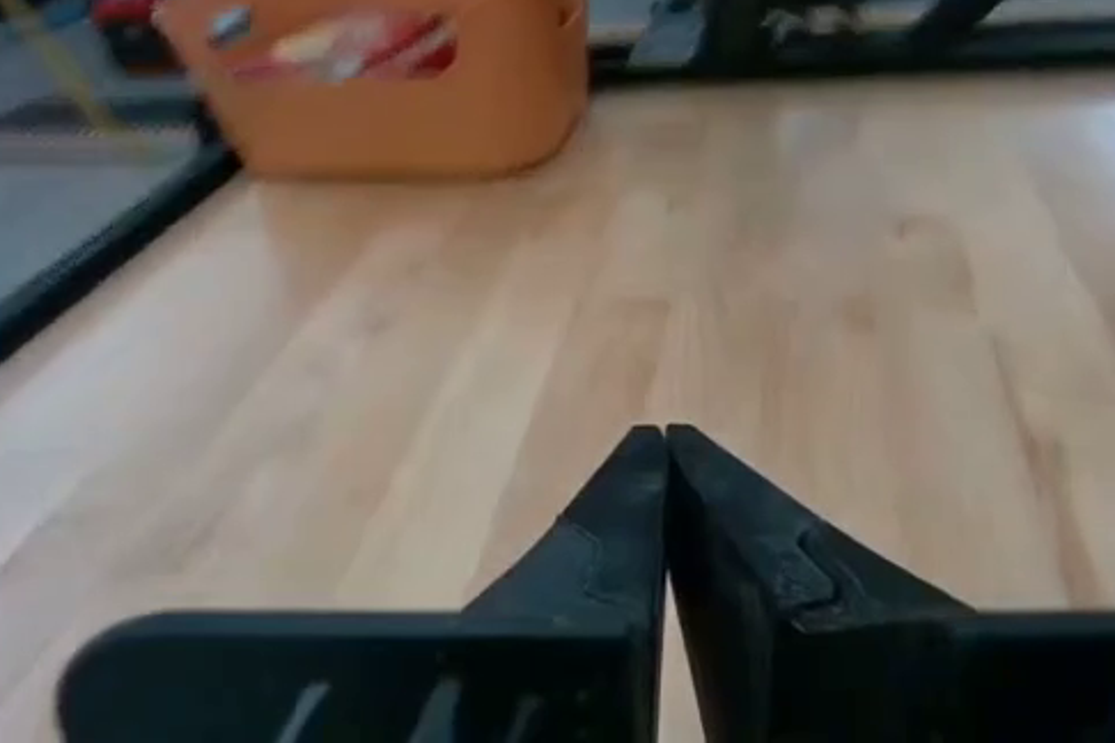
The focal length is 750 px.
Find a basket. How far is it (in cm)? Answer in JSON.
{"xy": [480, 120], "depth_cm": 46.9}
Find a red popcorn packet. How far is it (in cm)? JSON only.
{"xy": [372, 42], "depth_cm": 53.2}
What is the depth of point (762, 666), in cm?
6.3
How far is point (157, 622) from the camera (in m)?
0.04
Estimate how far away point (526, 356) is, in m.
0.35
